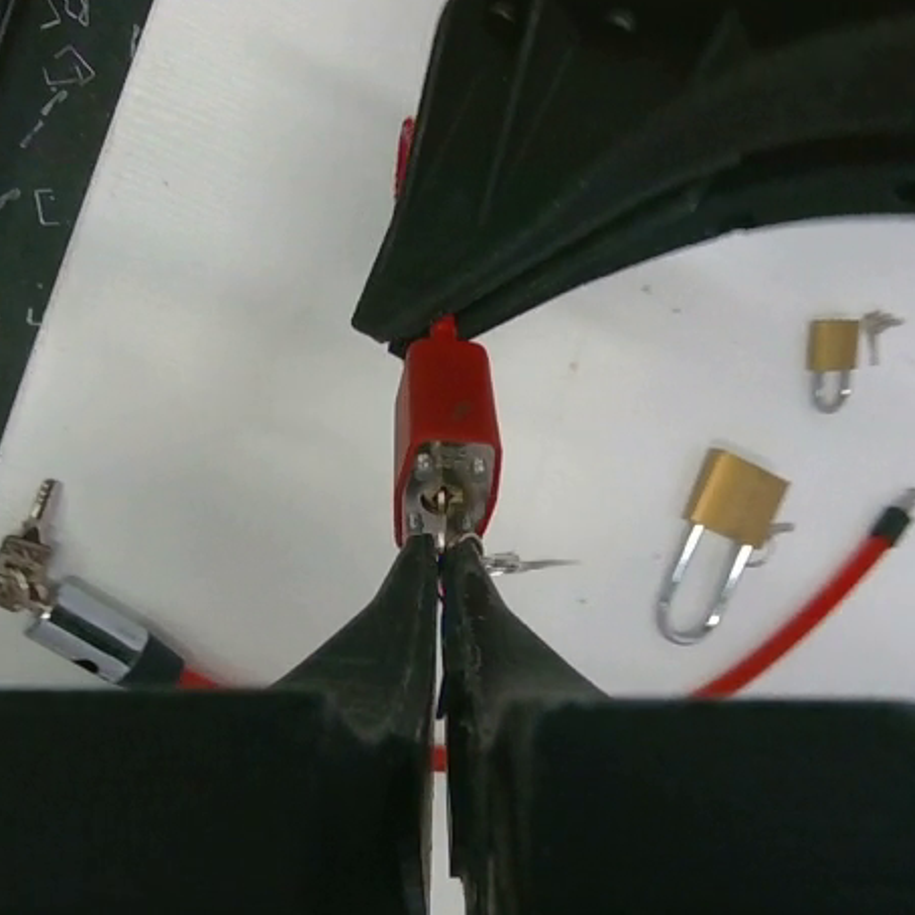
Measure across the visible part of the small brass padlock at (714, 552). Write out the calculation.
Actual span ≈ 11.4 cm
Opposite edges: (680, 642), (750, 463)
Span in pixels = √((750 - 680)² + (642 - 463)²) = 192 px
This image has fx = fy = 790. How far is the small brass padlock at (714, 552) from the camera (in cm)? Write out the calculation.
Depth = focal length · actual span / span in pixels = 790 · 11.4 / 192 = 46.9 cm
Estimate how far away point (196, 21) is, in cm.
30.5
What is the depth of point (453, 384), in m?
0.155
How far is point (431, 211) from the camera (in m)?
0.174
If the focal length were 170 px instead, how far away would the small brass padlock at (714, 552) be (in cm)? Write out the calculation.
Depth = focal length · actual span / span in pixels = 170 · 11.4 / 192 = 10.1 cm
